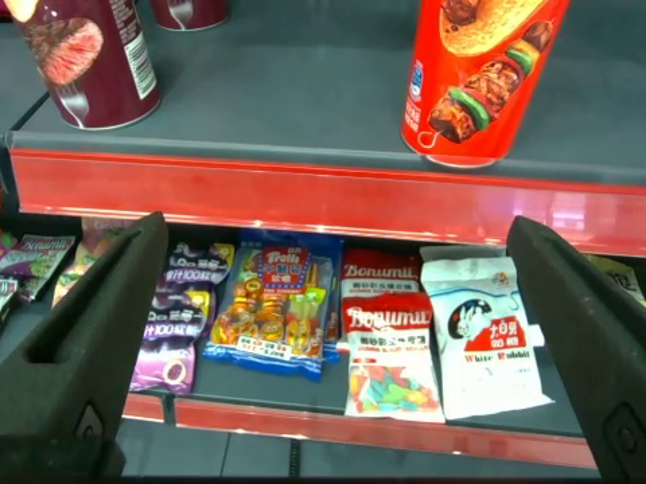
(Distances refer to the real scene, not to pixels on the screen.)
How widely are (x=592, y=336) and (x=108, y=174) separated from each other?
0.852 feet

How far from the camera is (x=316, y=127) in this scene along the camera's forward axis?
275mm

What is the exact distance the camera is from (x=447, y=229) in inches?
10.08

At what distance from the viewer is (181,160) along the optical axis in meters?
0.258

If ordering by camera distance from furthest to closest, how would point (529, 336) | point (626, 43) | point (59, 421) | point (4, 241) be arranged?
point (4, 241) > point (529, 336) > point (626, 43) > point (59, 421)

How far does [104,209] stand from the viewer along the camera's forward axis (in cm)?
27.3

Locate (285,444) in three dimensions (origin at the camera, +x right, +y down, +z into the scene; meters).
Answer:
(-0.074, 0.400, 0.868)

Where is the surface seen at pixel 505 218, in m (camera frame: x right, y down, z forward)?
(0.102, -0.013, 0.253)

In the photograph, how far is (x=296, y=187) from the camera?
10.02 inches

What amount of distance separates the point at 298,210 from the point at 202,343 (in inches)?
16.03

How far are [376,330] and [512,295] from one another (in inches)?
7.49

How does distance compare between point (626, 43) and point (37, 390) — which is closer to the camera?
point (37, 390)

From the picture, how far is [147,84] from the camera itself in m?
0.277

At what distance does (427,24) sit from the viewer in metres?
0.218

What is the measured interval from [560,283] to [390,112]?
0.206 metres

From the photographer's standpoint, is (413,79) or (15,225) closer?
(413,79)

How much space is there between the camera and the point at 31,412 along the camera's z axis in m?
0.067

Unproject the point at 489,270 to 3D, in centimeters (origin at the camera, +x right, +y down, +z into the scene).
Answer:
(22.8, 4.1, 62.2)

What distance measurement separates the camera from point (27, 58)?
344 mm

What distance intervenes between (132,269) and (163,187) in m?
0.174

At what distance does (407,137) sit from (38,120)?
236 millimetres

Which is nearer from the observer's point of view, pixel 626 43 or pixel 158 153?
pixel 158 153

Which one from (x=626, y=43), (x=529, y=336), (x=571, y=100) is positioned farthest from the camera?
(x=529, y=336)
